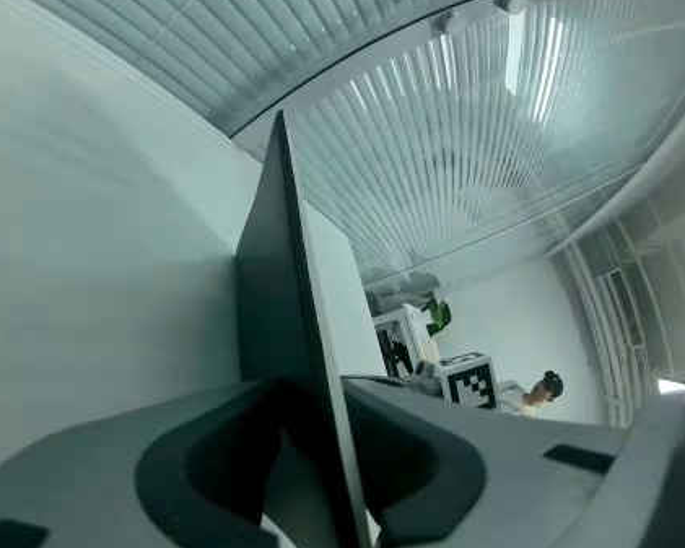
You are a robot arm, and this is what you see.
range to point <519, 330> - 3.3m
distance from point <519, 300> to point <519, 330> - 0.5m
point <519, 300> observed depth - 3.4m
